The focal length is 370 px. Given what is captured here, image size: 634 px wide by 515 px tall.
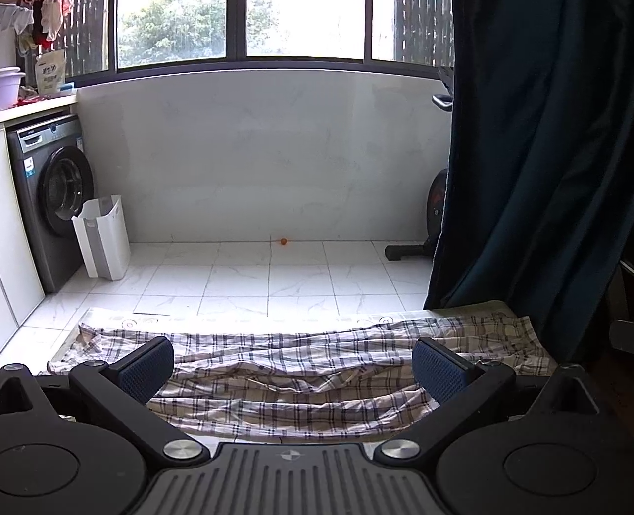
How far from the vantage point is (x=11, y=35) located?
137.9cm

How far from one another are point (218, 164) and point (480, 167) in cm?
165.2

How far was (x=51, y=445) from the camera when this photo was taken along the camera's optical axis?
0.050m

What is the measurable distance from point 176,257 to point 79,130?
3.193 ft

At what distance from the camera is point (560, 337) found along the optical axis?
2.080ft

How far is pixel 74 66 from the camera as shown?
5.722 feet

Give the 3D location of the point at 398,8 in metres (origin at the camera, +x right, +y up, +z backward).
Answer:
(0.482, 1.392, -1.725)

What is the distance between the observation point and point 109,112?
178.1cm

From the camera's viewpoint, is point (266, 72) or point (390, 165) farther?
point (390, 165)

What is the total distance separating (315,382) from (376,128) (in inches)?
67.43

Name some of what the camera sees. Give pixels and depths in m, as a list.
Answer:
- washing machine (52,195): 1.555 m

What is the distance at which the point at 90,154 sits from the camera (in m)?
1.860

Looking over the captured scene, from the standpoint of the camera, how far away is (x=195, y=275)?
1.830 m

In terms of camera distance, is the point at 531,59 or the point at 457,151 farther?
the point at 457,151

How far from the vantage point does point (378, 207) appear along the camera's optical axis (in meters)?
2.181

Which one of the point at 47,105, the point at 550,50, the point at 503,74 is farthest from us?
the point at 47,105

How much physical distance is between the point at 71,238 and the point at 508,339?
2.023m

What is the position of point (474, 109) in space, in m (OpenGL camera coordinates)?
(0.270, 0.248, -0.559)
